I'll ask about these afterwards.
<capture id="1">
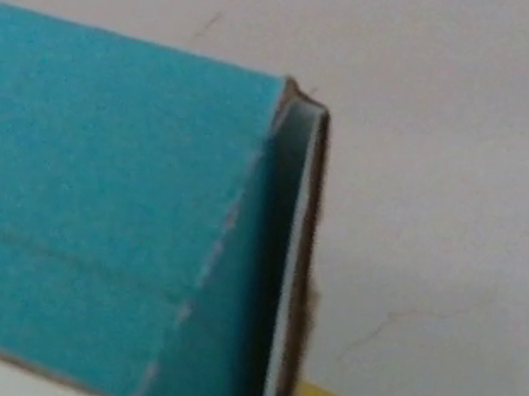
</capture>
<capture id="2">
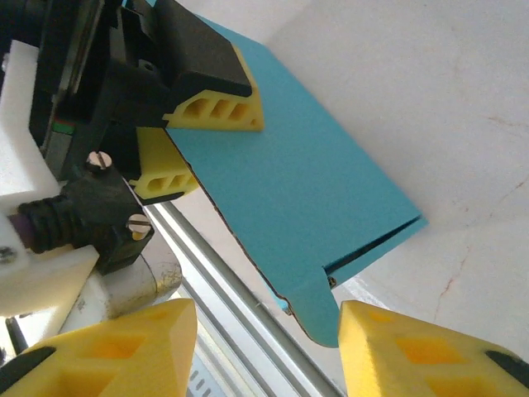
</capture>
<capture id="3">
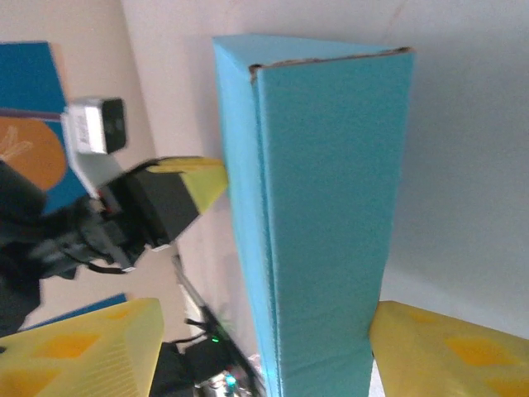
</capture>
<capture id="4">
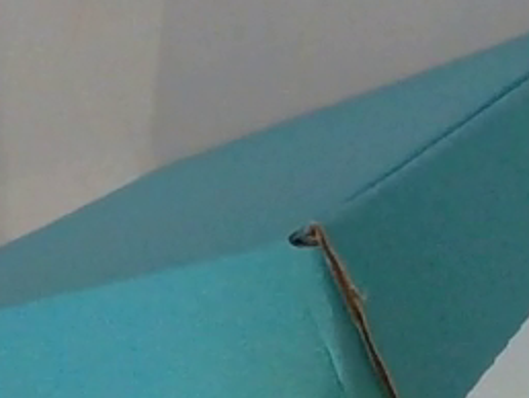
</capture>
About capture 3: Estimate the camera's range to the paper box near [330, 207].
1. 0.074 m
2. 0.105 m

1.

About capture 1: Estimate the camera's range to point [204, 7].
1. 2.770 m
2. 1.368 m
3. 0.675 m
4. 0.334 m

4.

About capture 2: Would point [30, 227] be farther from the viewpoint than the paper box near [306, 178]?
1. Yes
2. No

2.

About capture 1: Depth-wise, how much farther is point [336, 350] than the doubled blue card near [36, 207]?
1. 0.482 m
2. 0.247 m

2.

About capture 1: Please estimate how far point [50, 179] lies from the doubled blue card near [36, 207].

0.002 m

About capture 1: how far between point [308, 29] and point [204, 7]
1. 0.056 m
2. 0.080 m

1.

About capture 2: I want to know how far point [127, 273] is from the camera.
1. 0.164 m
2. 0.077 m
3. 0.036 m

2.

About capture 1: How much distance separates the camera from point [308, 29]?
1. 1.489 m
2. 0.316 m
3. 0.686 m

2.

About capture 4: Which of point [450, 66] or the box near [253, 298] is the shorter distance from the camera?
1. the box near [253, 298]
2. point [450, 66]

1.

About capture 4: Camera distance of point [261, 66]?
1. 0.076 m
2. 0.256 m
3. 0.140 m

2.

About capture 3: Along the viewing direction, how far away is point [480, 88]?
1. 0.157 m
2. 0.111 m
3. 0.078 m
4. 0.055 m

2.

